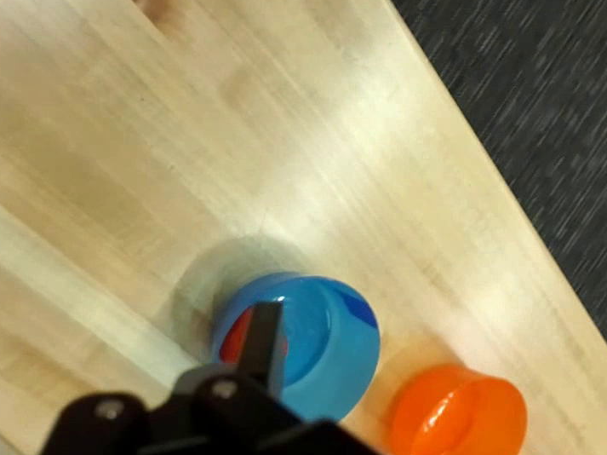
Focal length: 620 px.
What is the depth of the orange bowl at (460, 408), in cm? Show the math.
Real size ≈ 11.9 cm
Opposite edges: (390, 427), (526, 412)
Size in the image = √((526 - 390)² + (427 - 412)²) = 137 px
Depth = focal length · real size / size in the image = 620 · 11.9 / 137 = 53.9 cm
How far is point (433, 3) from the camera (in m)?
1.640
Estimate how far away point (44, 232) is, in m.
0.361
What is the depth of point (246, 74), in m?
0.386
